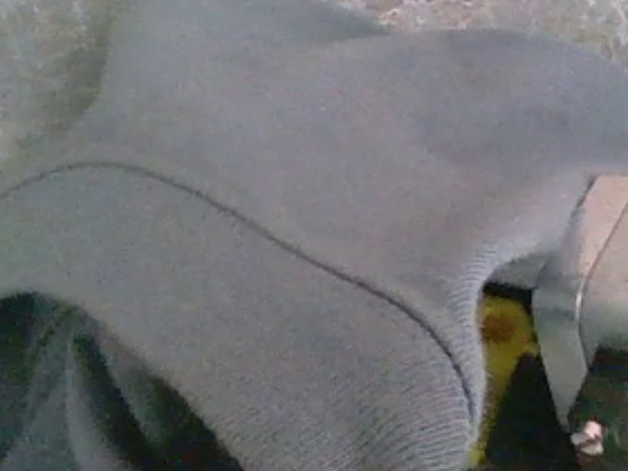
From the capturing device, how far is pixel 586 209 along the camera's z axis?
157 millimetres

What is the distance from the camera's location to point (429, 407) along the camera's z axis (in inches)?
3.25

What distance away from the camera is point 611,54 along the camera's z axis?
38.6cm

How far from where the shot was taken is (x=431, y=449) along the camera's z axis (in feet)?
0.264

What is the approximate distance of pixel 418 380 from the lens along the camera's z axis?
0.084 m

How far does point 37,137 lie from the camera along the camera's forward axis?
0.270 m

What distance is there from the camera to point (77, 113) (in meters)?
0.277

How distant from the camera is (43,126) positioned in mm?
272

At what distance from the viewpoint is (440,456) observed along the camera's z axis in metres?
0.080
